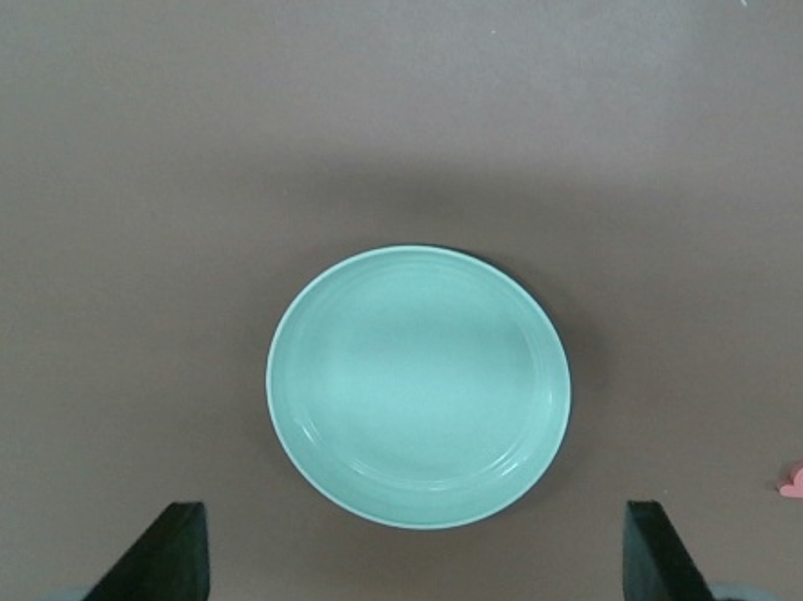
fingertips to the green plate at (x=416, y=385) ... 31.8 centimeters
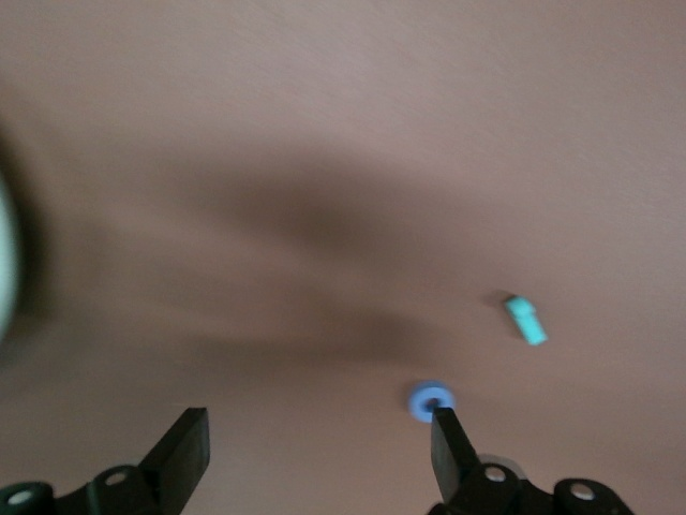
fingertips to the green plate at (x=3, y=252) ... 15.7 centimeters
